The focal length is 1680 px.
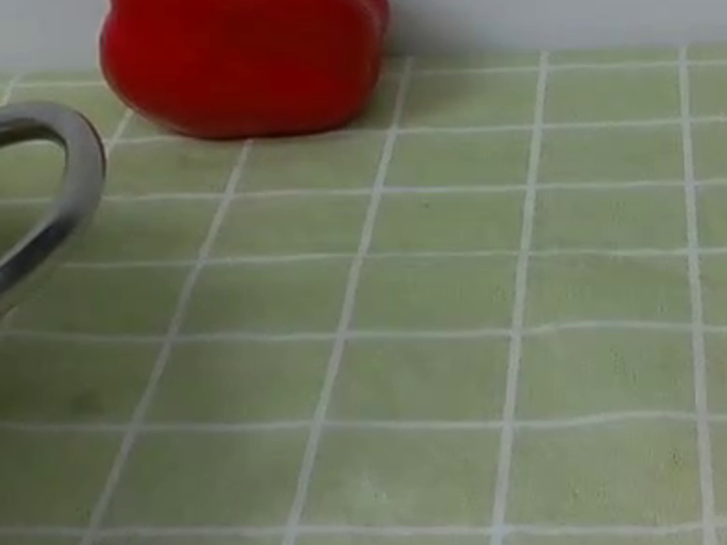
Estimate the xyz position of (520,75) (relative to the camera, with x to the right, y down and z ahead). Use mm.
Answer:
(54, -68, 572)

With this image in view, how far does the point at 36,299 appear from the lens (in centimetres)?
48.3

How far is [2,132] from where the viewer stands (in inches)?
16.50

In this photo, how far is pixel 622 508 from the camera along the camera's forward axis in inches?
14.83

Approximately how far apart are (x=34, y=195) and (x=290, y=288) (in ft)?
0.362

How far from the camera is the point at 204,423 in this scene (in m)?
0.424

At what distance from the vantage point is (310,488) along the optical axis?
15.63 inches

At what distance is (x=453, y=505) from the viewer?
1.264 feet

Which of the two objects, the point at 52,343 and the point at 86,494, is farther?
the point at 52,343

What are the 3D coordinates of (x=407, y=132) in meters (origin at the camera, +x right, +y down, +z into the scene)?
(0.014, -0.046, 0.546)

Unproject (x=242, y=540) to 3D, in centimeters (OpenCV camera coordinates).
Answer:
(-2.8, 6.1, 38.4)

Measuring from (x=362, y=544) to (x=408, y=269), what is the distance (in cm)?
11.5

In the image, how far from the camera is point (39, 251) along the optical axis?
14.05 inches

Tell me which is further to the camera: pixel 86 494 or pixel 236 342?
pixel 236 342

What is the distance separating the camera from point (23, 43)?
623 millimetres

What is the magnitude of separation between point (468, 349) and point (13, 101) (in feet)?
0.788

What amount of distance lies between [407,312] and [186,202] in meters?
0.099

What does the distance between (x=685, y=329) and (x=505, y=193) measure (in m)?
0.090

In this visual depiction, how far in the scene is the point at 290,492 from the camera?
15.61 inches

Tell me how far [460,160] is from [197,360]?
0.122 m
